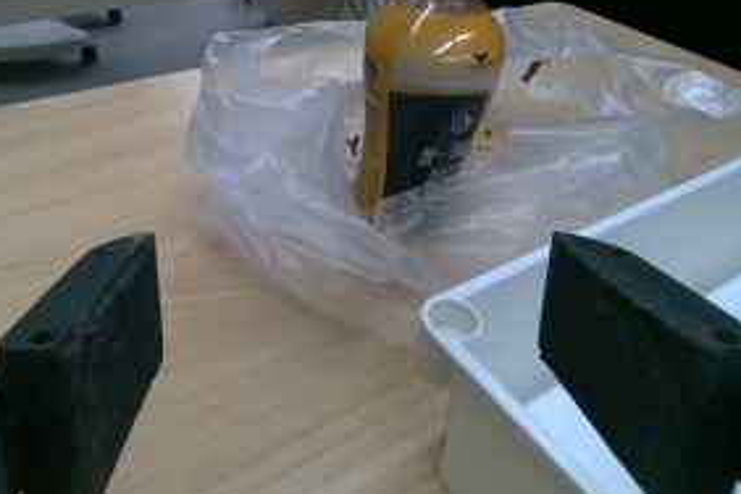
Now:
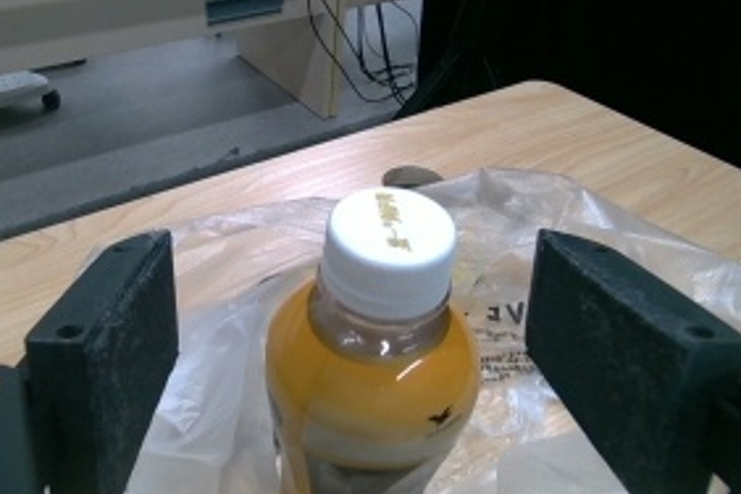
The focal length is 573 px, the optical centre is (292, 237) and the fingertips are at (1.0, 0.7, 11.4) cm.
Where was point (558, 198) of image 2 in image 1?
[564, 36]
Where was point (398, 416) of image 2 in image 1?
[454, 51]
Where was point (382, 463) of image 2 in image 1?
[442, 90]
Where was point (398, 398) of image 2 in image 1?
[455, 40]
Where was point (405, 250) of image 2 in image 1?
out of view
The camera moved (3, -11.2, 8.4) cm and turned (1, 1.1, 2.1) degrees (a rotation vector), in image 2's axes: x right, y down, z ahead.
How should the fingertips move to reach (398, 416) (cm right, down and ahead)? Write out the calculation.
Same point in image 1: (454, 51)
Lens distortion: small
With the camera's turn undone = (454, 51) rotated by (-1, -1.1, -2.1) degrees = (435, 57)
Disparity in y = 57 - 416 = -359 px
Pixels from centre = 57 - 237 = -180 px
Depth = (focal length * move down - pixels from centre * move ahead) / disparity = (573 * (-11.2) - (-180) * 8.4) / (-359) = (-6417.6 - (-1512)) / (-359) = -4905.6 / (-359) = 13.7 cm
Right of the camera = (x - centre x) * depth / focal length = (398 - 292) * 13.7 / 573 = 2.5 cm
Down from the camera = (y - centre y) * depth / focal length = (416 - 237) * 13.7 / 573 = 4.3 cm
From the fingertips = (right, down, depth) - fingertips = (2.5, 4.3, 13.7) - (1.0, 0.7, 11.4) = (1.5, 3.6, 2.3) cm
Would closing now pinch that exact spot? no
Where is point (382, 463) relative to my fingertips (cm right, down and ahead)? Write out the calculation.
Same point in image 1: (442, 90)
Lens distortion: small
With the camera's turn undone = (442, 90) rotated by (-1, -1.1, -2.1) degrees = (424, 96)
Disparity in y = 96 - 463 = -367 px
Pixels from centre = 96 - 237 = -141 px
Depth = (focal length * move down - pixels from centre * move ahead) / disparity = (573 * (-11.2) - (-141) * 8.4) / (-367) = (-6417.6 - (-1184.4)) / (-367) = -5233.2 / (-367) = 14.3 cm
Right of the camera = (x - centre x) * depth / focal length = (382 - 292) * 14.3 / 573 = 2.2 cm
Down from the camera = (y - centre y) * depth / focal length = (463 - 237) * 14.3 / 573 = 5.6 cm
From the fingertips = (right, down, depth) - fingertips = (2.2, 5.6, 14.3) - (1.0, 0.7, 11.4) = (1.2, 4.9, 2.9) cm
Would closing now pinch that exact spot? no
